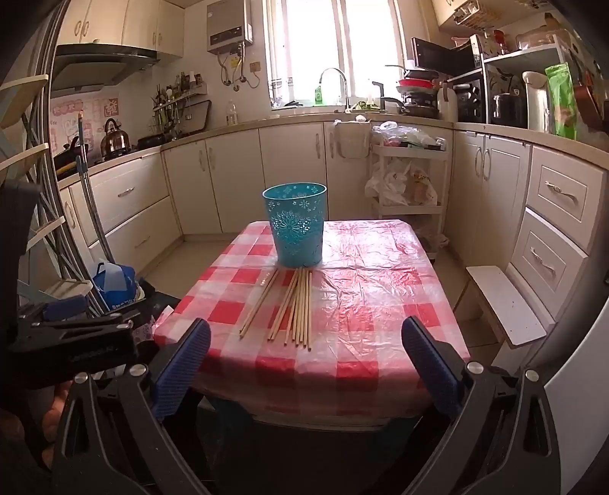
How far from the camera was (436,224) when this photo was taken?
1126 millimetres

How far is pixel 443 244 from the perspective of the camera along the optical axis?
1.201 metres

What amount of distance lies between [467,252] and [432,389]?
122.7cm

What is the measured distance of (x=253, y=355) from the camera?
0.305m

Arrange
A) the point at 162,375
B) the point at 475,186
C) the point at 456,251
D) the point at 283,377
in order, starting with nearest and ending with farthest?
the point at 162,375 → the point at 283,377 → the point at 475,186 → the point at 456,251

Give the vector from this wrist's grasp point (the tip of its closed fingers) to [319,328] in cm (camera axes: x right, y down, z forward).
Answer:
(1.9, 7.7, 22.1)

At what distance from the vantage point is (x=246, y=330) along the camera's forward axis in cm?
35.1

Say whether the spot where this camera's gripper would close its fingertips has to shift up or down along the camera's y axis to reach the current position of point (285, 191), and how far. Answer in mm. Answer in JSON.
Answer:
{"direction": "up", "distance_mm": 186}

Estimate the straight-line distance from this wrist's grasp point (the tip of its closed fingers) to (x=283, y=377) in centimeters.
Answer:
20.7

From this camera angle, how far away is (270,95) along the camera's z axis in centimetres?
153.4

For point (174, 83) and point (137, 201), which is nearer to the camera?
point (137, 201)

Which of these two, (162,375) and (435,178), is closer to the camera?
(162,375)

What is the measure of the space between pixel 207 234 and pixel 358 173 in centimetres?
114.2

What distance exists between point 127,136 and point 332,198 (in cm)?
151.0

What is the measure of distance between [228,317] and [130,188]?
1.284m

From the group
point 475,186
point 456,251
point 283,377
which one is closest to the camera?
point 283,377

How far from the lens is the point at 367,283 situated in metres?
0.442

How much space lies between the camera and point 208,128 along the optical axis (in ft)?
5.508

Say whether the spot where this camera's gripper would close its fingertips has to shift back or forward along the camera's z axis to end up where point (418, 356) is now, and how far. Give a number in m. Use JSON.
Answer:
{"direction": "back", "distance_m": 0.030}

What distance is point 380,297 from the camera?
0.400m

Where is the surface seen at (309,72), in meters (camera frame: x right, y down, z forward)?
(0.026, -1.467, 1.461)

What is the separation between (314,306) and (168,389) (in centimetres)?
33.3

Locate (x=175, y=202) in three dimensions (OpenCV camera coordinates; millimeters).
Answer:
(-984, -397, 1535)

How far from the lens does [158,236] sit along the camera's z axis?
4.641 ft

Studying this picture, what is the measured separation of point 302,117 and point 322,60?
0.824 meters

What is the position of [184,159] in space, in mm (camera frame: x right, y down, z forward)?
(-848, -663, 1371)

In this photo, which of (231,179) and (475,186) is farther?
(231,179)
